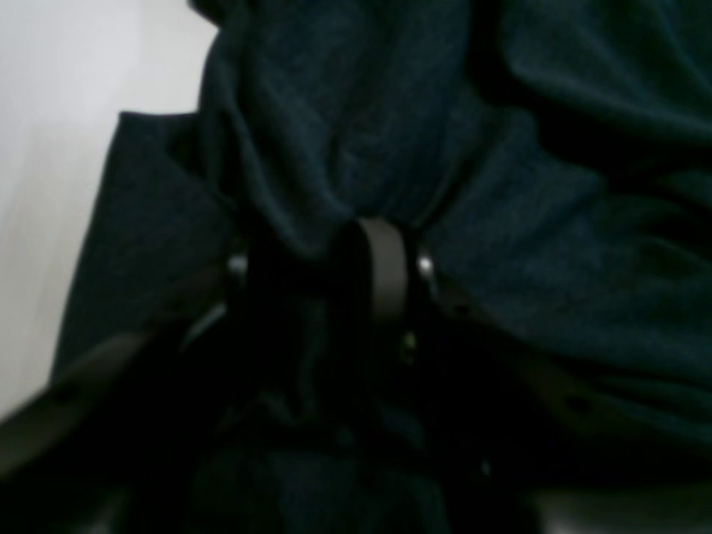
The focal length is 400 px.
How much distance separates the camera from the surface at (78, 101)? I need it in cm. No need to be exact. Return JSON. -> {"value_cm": 11}
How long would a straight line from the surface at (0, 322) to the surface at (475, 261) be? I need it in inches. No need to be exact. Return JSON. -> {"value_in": 5}
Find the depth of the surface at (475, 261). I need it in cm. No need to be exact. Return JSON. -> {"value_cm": 13}
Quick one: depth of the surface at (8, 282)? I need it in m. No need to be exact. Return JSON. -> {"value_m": 0.10}
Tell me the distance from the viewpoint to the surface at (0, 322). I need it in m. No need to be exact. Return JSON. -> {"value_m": 0.09}
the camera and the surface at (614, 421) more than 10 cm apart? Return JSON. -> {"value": false}
